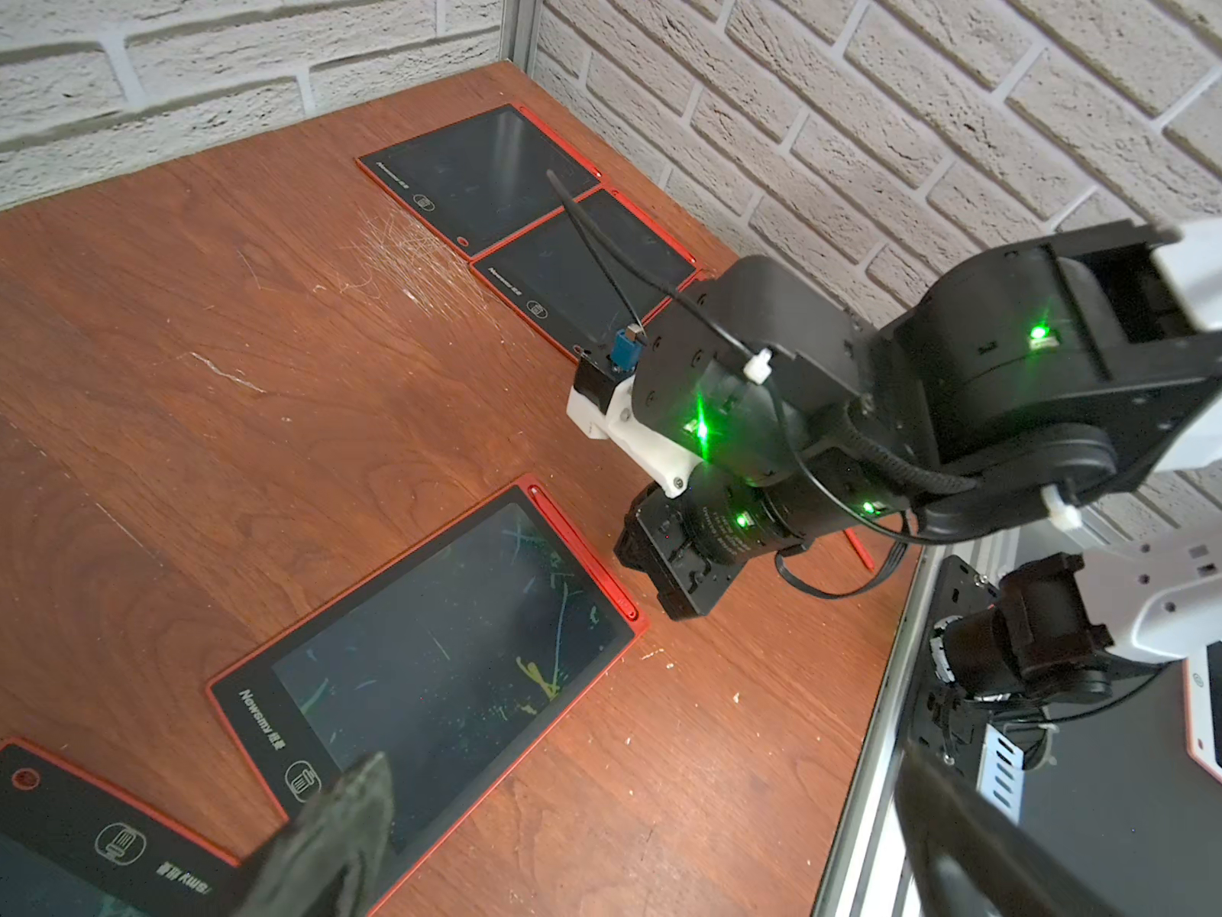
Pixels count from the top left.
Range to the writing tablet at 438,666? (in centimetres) It's roughly 31.8 cm from the lens.
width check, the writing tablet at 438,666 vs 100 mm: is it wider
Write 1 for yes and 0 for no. 1
